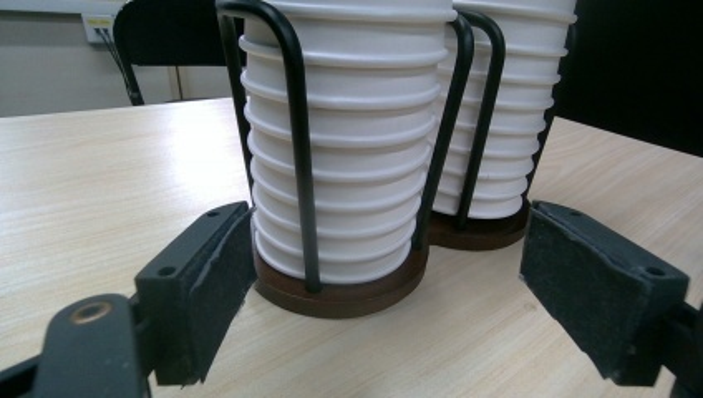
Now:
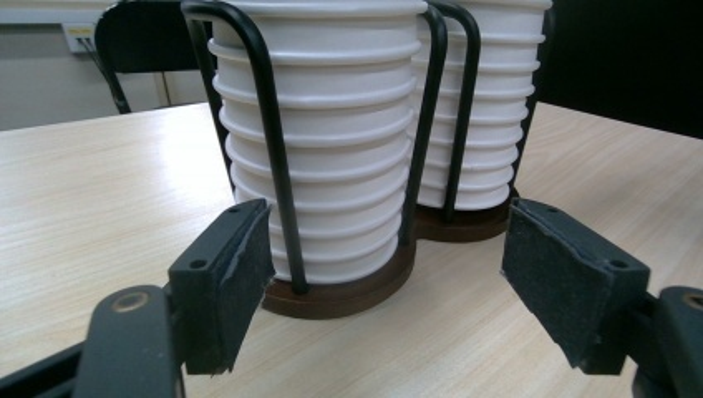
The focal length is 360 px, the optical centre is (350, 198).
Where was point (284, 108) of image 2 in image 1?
[312, 107]
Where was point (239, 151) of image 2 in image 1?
[262, 148]
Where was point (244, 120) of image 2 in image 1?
[270, 117]
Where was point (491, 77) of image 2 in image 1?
[512, 87]
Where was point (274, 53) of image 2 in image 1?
[307, 53]
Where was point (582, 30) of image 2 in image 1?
[598, 46]
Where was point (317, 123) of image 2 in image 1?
[343, 124]
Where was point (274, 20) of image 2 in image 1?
[309, 21]
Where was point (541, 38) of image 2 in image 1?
[563, 52]
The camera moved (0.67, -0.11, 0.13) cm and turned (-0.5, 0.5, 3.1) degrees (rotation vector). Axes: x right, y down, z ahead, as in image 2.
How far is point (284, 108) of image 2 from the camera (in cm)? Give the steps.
Match in image 1: (312, 107)
Lens distortion: small
With the camera's turn undone = (312, 107) rotated by (0.5, -0.5, -3.1) degrees = (304, 106)
Shift in x = 304 - 284 = 20 px
Pixels from centre = 304 - 350 = -46 px
Depth = (focal length * move right - pixels from centre * move ahead) / shift = (360 * 0.67 - (-46) * 0.13) / 20 = (241.2 - (-5.98)) / 20 = 247.18 / 20 = 12.4 cm
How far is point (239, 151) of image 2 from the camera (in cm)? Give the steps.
Match in image 1: (262, 148)
Lens distortion: small
With the camera's turn undone = (262, 148) rotated by (0.5, -0.5, -3.1) degrees = (256, 150)
Shift in x = 256 - 239 = 17 px
Pixels from centre = 256 - 350 = -94 px
Depth = (focal length * move right - pixels from centre * move ahead) / shift = (360 * 0.67 - (-94) * 0.13) / 17 = (241.2 - (-12.22)) / 17 = 253.42 / 17 = 14.9 cm
